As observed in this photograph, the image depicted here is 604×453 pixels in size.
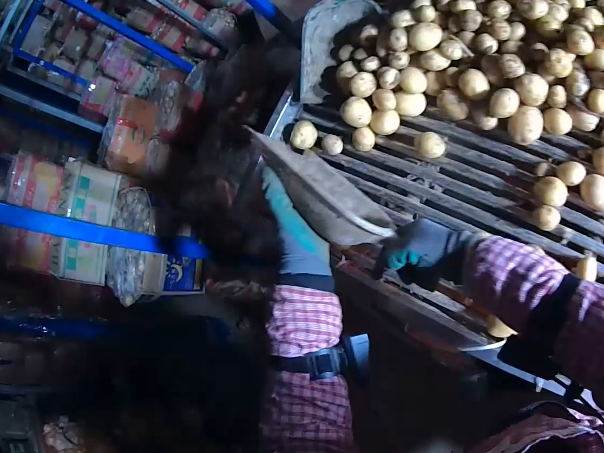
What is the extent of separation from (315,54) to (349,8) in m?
0.130

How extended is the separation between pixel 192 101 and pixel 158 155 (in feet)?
1.190

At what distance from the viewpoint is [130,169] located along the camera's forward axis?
1.542m

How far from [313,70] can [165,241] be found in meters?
0.738

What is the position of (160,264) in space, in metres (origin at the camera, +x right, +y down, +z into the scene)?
(-0.493, 0.125, 1.067)

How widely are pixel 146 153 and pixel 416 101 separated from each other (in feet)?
5.191

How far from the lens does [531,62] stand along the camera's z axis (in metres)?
0.390

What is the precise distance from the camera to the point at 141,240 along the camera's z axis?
103.5 centimetres

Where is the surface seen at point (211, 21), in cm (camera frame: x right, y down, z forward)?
(-81.8, -154.5, 219.5)

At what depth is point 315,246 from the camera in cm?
42.0

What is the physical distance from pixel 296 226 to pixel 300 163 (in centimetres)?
17.3

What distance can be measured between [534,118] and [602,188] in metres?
0.158

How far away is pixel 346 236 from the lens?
1.351ft

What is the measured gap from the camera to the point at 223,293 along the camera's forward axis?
4.826 feet

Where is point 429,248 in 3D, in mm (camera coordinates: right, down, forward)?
(147, 26, 366)

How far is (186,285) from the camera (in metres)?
1.160

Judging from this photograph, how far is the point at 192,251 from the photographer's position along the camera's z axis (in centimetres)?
115.5

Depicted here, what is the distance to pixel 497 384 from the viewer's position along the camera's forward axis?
3.338 ft

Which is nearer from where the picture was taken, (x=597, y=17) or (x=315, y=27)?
(x=597, y=17)
